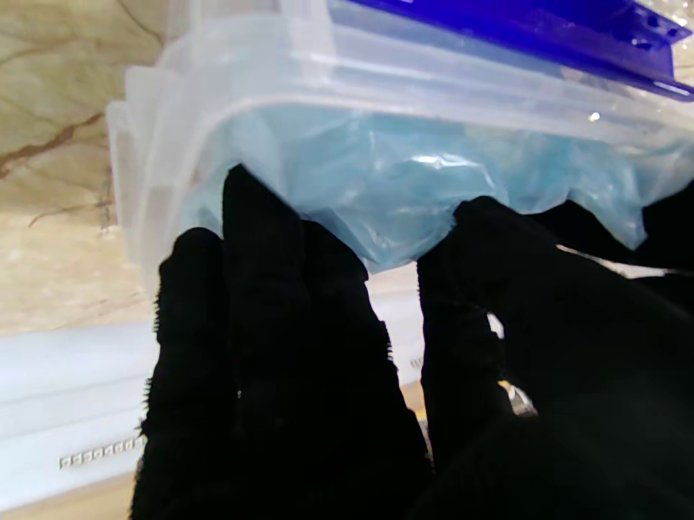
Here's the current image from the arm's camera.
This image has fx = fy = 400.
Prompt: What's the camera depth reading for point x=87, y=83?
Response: Close to 131 mm.

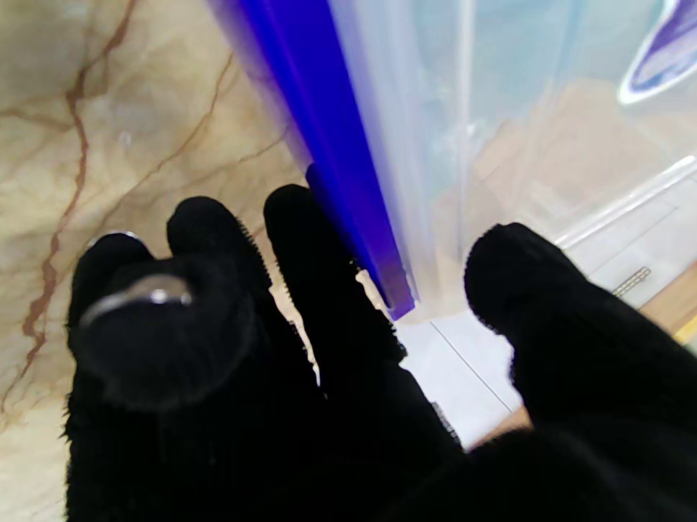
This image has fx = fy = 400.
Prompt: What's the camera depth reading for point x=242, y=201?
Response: Close to 153 mm.

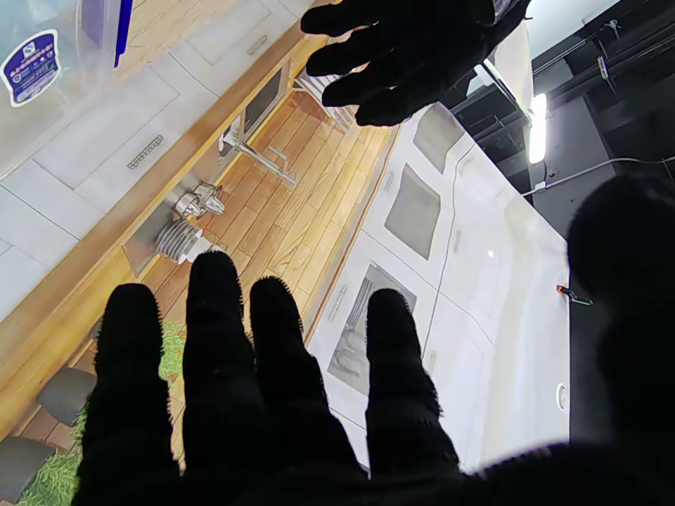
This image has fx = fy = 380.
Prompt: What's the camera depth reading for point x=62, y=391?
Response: Close to 412 mm.

